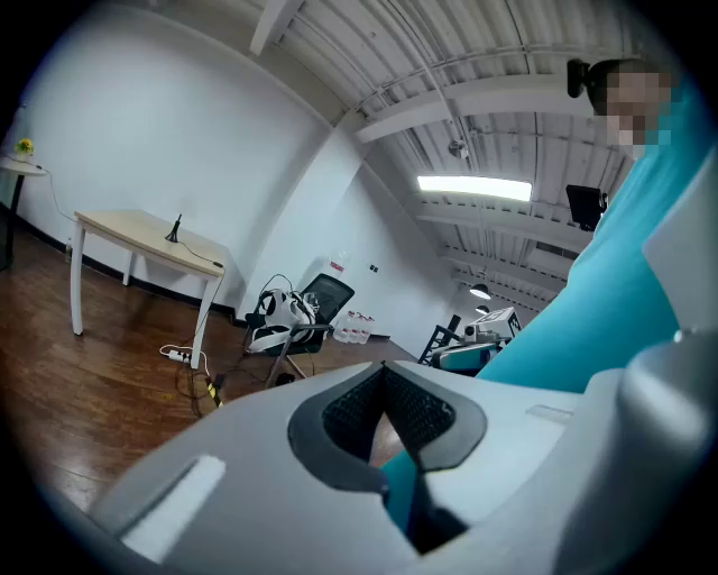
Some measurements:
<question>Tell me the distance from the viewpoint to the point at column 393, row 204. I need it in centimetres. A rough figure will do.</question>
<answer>366 cm</answer>
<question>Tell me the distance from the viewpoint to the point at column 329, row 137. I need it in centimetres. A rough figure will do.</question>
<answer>218 cm</answer>
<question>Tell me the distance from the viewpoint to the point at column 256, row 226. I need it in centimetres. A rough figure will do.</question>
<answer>200 cm</answer>
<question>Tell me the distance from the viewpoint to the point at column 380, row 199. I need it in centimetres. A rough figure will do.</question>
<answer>340 cm</answer>
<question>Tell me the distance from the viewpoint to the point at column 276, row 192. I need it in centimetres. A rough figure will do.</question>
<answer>206 cm</answer>
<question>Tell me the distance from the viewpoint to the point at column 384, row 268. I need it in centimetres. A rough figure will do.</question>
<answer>392 cm</answer>
